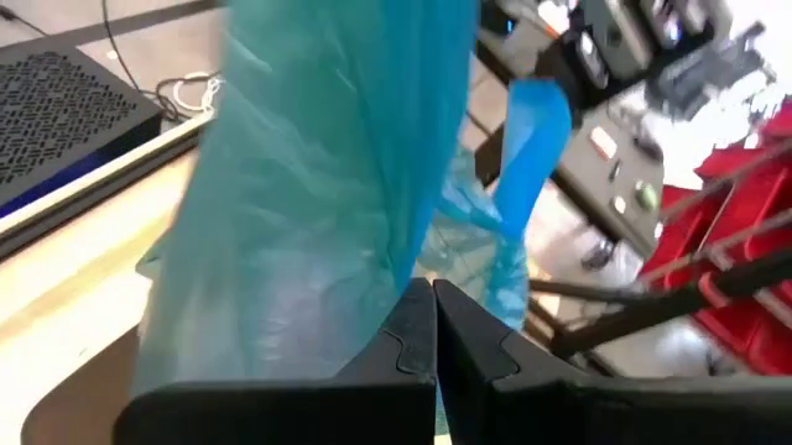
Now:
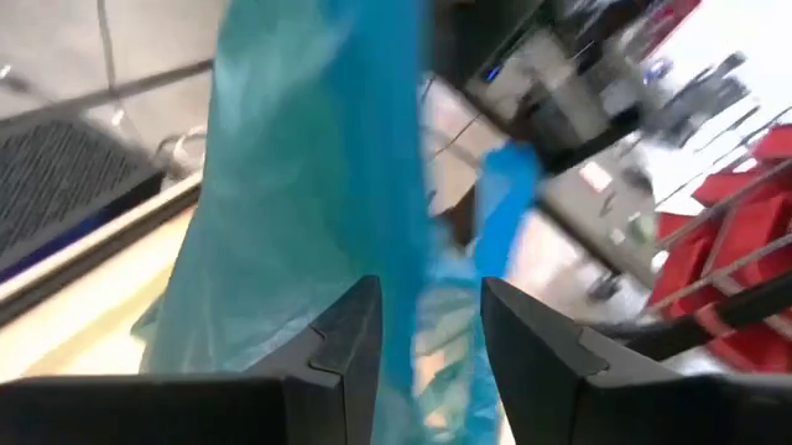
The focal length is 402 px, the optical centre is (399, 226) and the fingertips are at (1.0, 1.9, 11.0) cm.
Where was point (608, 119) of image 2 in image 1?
[655, 55]
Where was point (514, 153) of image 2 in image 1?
[543, 86]
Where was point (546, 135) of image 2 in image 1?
[575, 75]
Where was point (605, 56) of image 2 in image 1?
out of view
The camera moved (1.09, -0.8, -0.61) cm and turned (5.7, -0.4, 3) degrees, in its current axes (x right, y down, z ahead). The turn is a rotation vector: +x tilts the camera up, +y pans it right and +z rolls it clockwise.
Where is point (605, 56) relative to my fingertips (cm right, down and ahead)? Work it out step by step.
In image 1: out of view, so can't triangulate
Depth ≈ 14.9 cm
Right of the camera ≈ 7.8 cm
Down from the camera ≈ -6.4 cm
From the fingertips = (right, down, depth) - fingertips = (7.8, -6.4, 14.9) - (1.0, 1.9, 11.0) = (6.8, -8.3, 3.9) cm
Is that point where the fingertips would close? no
